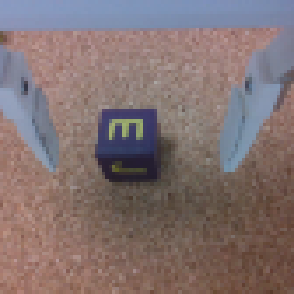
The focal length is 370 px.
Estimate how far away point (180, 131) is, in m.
0.256
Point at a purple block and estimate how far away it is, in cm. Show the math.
Pixel: (127, 145)
Edge pixels: (127, 110), (127, 180)
Apparent span = 180 - 110 = 70 px
True span: about 4.4 cm
Distance = focal length * true span / apparent span = 370 * 4.4 / 70 = 23.3 cm
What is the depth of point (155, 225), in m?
0.223
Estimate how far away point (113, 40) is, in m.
0.306
